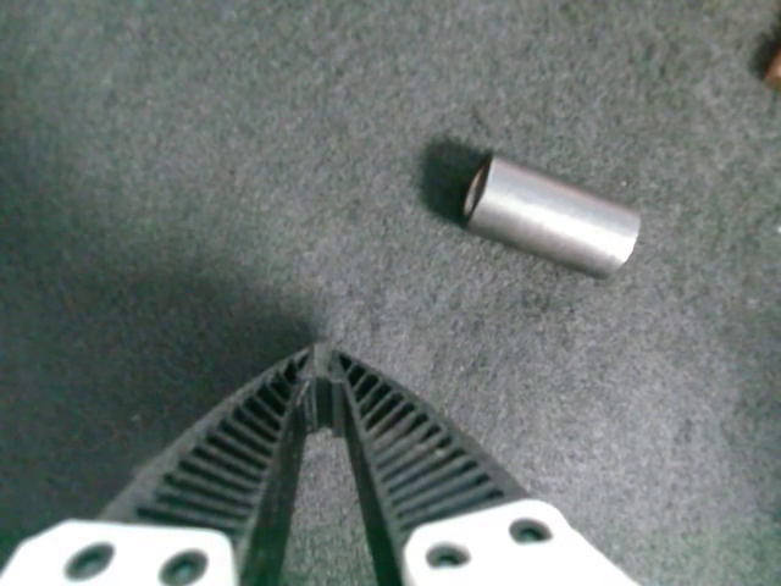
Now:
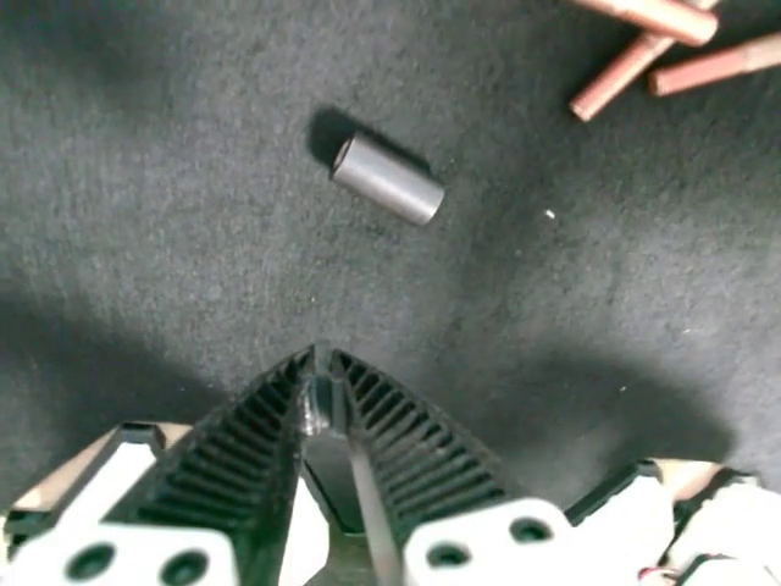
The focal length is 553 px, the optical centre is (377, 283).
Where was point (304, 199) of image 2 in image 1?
[426, 276]
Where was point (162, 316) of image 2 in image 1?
hidden
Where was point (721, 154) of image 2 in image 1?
out of view
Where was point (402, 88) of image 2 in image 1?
[536, 96]
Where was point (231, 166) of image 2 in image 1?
[316, 246]
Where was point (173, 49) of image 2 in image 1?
[225, 99]
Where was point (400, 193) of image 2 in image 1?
[575, 229]
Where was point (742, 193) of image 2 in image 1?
out of view
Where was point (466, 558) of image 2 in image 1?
on the gripper
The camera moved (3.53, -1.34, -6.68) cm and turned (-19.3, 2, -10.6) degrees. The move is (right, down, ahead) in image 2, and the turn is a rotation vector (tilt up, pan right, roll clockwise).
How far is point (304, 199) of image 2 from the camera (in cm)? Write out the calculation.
Match in image 1: (426, 276)
Lens distortion: small
With the camera's turn undone = (426, 276) rotated by (19.3, -2, 10.6) degrees = (427, 91)
Shift in x = 427 − 304 = 123 px
Pixels from centre = 427 − 377 = 50 px
Depth = (focal length × move right − pixels from centre × move ahead) / shift = (553 × 3.53 − 50 × (-6.68)) / 123 = (1952.09 − (-334)) / 123 = 2286.09 / 123 = 18.6 cm
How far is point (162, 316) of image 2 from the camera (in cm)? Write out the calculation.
Match in image 1: hidden, so can't triangulate
Depth by eye ≈ 20.1 cm
